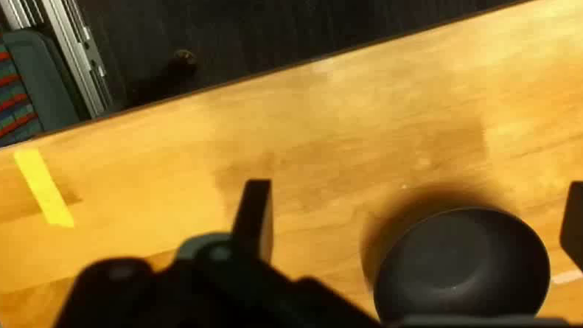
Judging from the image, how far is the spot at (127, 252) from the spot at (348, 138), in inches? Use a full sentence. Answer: The distance of the spot at (127, 252) from the spot at (348, 138) is about 10.1 in.
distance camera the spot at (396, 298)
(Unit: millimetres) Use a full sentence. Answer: The camera sees the spot at (396, 298) at a depth of 560 mm.
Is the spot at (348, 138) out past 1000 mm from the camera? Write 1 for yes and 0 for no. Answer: 0
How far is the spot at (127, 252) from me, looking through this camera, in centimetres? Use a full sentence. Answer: The depth of the spot at (127, 252) is 56.6 cm.
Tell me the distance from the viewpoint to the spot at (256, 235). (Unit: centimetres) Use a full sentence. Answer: The distance from the camera to the spot at (256, 235) is 12.5 cm.
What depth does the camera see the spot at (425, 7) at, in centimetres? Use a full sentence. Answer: The estimated depth of the spot at (425, 7) from the camera is 119.5 cm.
